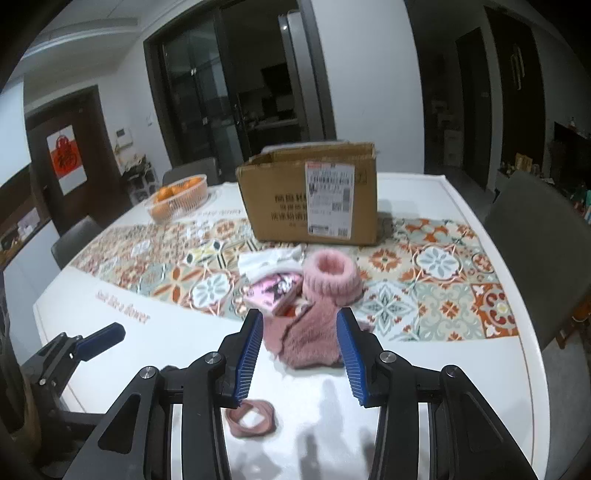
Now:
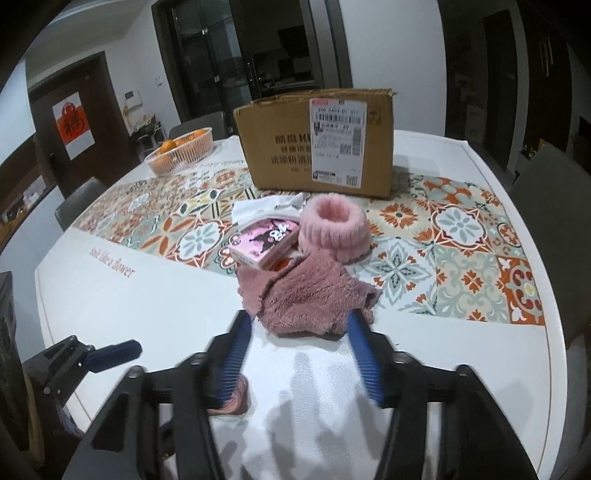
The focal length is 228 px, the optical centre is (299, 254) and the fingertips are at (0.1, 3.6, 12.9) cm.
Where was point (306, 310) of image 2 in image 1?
[317, 347]
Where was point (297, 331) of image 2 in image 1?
[311, 363]
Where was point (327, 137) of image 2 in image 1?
[320, 196]
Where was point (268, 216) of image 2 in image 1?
[275, 270]
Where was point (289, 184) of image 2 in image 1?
[288, 237]
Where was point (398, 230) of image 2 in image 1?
[385, 273]
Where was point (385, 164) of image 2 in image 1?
[371, 217]
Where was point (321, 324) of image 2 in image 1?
[330, 356]
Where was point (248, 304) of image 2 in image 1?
[270, 345]
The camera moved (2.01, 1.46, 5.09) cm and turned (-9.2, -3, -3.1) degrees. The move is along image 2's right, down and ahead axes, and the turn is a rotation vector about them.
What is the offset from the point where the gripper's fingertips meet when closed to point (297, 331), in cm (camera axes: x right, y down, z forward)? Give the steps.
In image 1: (311, 363)
Lens distortion: small
Without the rotation = (311, 363) rotated by (9.2, 3, 3.1) degrees = (317, 322)
Parallax in x = 317 - 297 = 20 px
Pixels from centre = 317 - 299 = 18 px
Depth = (focal length × move right - pixels from centre × move ahead) / parallax = (228 × 2.01 - 18 × 5.09) / 20 = (458.28 - 91.62) / 20 = 366.66 / 20 = 18.3 cm
Right of the camera ≈ -0.1 cm
Down from the camera ≈ 6.4 cm
Offset = (right, down, depth) - fingertips = (-0.1, 6.4, 18.3) - (0.1, 3.6, 12.9) = (-0.2, 2.8, 5.4) cm
Between the fingers? no
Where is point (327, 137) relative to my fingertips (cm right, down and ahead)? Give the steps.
In image 1: (320, 196)
Lens distortion: too large to triangulate
Depth ≈ 27.1 cm
Right of the camera ≈ 3.7 cm
Down from the camera ≈ -15.4 cm
Offset = (right, down, depth) - fingertips = (3.7, -15.4, 27.1) - (0.1, 3.6, 12.9) = (3.6, -19.0, 14.2) cm
Between the fingers? no
